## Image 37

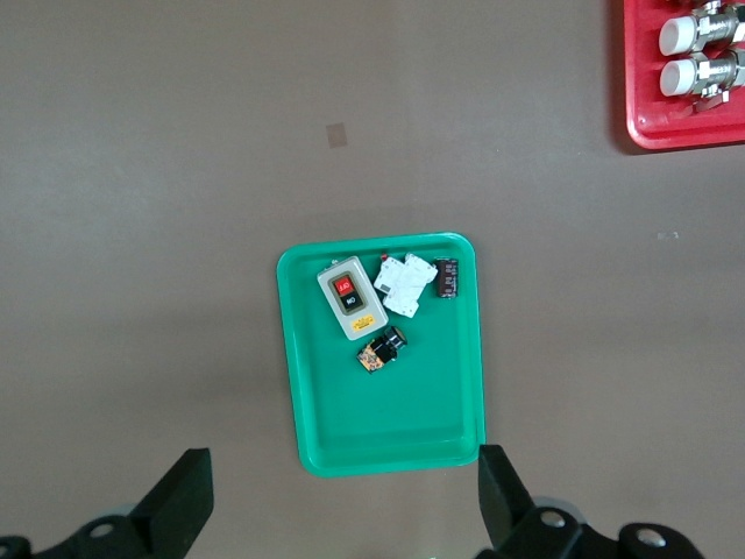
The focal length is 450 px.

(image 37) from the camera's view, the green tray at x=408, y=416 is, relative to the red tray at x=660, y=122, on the left.
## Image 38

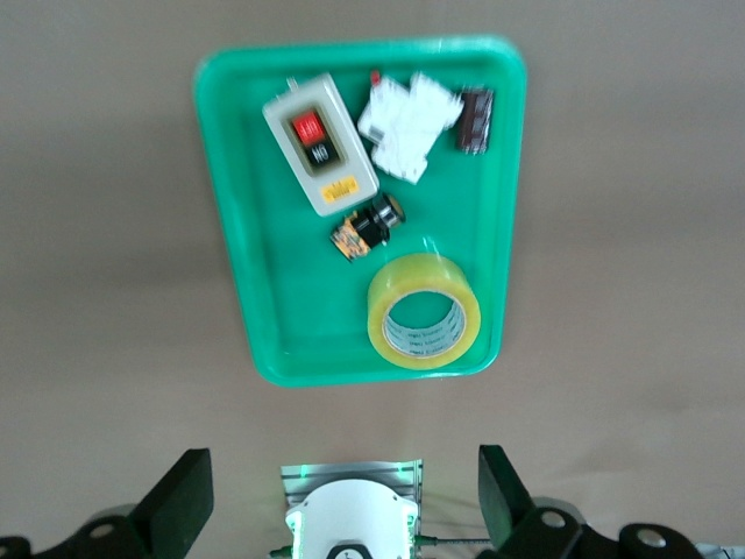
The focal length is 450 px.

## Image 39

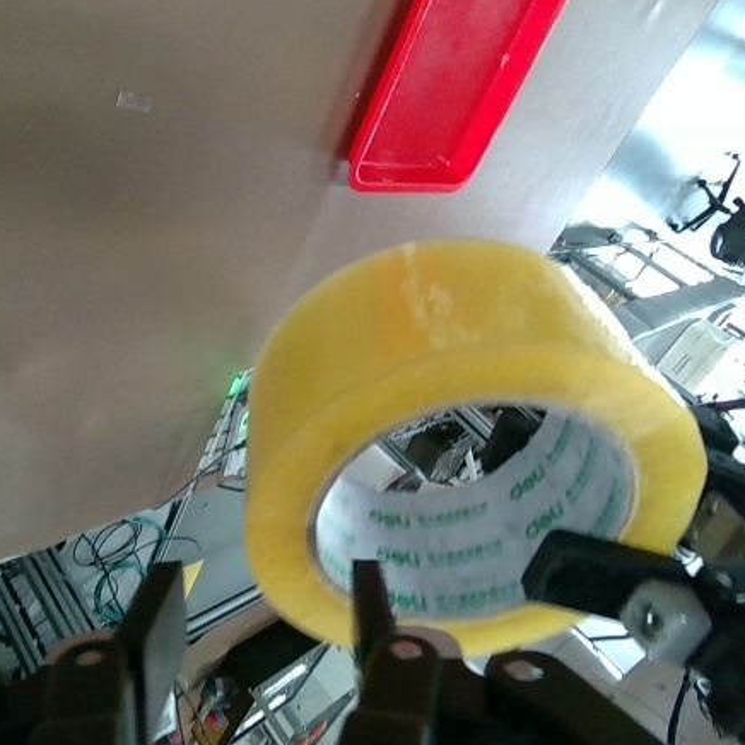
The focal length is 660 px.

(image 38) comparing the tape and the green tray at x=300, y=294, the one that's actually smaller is the tape.
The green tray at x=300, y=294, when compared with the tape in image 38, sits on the left.
